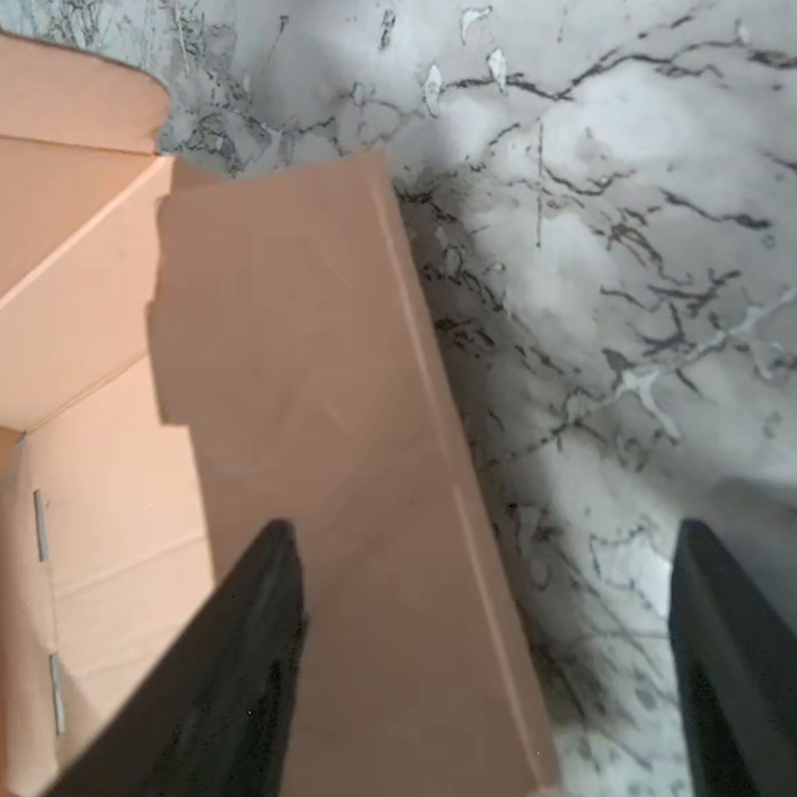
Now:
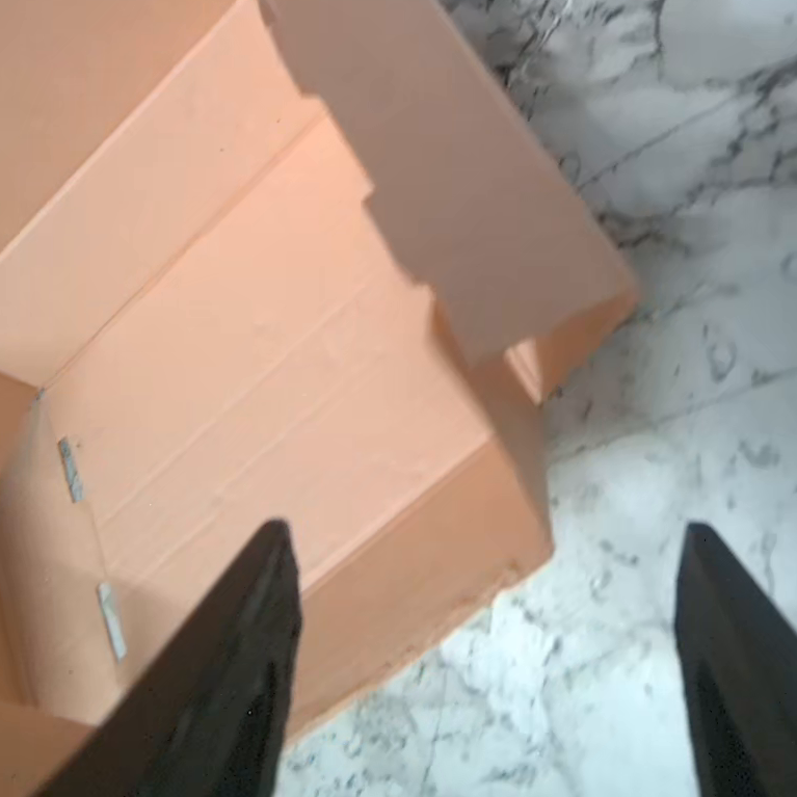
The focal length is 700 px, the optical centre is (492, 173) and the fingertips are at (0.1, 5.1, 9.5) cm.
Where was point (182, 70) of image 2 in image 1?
[105, 216]
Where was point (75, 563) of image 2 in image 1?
[37, 624]
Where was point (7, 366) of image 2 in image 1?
out of view
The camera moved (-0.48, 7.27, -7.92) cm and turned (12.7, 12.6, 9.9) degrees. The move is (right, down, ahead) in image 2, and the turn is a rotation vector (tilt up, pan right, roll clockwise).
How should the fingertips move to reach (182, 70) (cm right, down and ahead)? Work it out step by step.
Match in image 1: (105, 216)
Lens distortion: small
Without the rotation = (105, 216) rotated by (-12.7, -12.6, -9.9) degrees = (-127, 497)
Shift in y = 497 - 70 = 427 px
Pixels from centre = 497 - 173 = 324 px
Depth = (focal length × move down - pixels from centre × move ahead) / shift = (700 × 7.27 - 324 × (-7.92)) / 427 = (5089 - (-2566.08)) / 427 = 7655.08 / 427 = 17.9 cm
Right of the camera = (x - centre x) × depth / focal length = (182 - 492) × 17.9 / 700 = -7.9 cm
Down from the camera = (y - centre y) × depth / focal length = (70 - 173) × 17.9 / 700 = -2.6 cm
Offset = (right, down, depth) - fingertips = (-7.9, -2.6, 17.9) - (0.1, 5.1, 9.5) = (-8.0, -7.7, 8.4) cm
If I closed now, would that point be between the fingertips? no
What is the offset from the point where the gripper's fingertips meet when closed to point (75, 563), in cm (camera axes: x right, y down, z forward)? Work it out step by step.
Match in image 1: (37, 624)
Lens distortion: small
Without the rotation = (37, 624) rotated by (-12.7, -12.6, -9.9) degrees = (-234, 1162)
Shift in y = 1162 - 563 = 599 px
Pixels from centre = 1162 - 173 = 989 px
Depth = (focal length × move down - pixels from centre × move ahead) / shift = (700 × 7.27 - 989 × (-7.92)) / 599 = (5089 - (-7832.88)) / 599 = 12921.88 / 599 = 21.6 cm
Right of the camera ≈ -12.9 cm
Down from the camera ≈ 11.3 cm
Offset = (right, down, depth) - fingertips = (-12.9, 11.3, 21.6) - (0.1, 5.1, 9.5) = (-13.0, 6.2, 12.1) cm
If I closed now, would that point be between the fingertips? no
